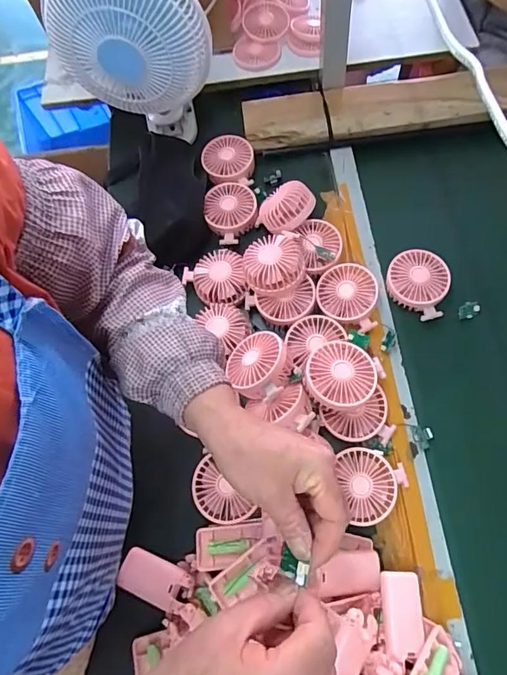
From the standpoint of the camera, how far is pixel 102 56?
58.6 centimetres

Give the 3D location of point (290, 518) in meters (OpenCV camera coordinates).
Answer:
(0.026, 0.119, 0.311)

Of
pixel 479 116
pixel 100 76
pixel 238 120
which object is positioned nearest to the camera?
pixel 100 76

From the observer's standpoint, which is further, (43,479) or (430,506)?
(430,506)

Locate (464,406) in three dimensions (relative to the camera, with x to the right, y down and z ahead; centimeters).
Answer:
(34.2, 10.7, 71.9)

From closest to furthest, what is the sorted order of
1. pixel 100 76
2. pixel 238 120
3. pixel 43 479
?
pixel 43 479 < pixel 100 76 < pixel 238 120

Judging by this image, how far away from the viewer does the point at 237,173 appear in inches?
29.58

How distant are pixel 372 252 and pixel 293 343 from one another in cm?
21.2

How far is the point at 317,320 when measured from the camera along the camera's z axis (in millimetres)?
646

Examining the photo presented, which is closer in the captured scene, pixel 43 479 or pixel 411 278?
pixel 43 479

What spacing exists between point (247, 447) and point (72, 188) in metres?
0.223

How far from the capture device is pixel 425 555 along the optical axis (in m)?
0.559

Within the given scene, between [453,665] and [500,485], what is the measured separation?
0.979ft

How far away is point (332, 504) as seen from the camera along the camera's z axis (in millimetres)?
309

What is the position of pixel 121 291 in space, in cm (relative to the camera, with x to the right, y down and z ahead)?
(-10.5, -3.9, 37.0)

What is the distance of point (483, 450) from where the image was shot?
0.719 m

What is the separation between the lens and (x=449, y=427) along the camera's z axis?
738 millimetres

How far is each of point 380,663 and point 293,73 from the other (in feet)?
2.991

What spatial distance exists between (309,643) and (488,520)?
57.3 centimetres

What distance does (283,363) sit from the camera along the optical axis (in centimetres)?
58.9

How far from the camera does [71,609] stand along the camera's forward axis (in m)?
0.360

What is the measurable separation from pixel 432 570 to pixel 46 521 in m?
0.469

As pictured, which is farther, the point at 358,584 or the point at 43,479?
the point at 358,584
